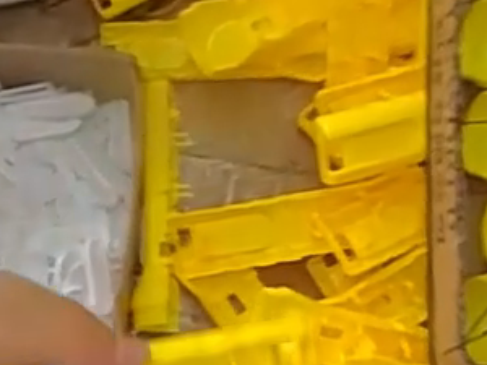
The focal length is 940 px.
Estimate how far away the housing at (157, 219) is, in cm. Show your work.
Edge pixels: (159, 77), (155, 334)
Real size ≈ 17.1 cm
Apparent size = √((159 - 155)² + (334 - 77)²) = 257 px
Distance = focal length · real size / apparent size = 940 · 17.1 / 257 = 62.5 cm
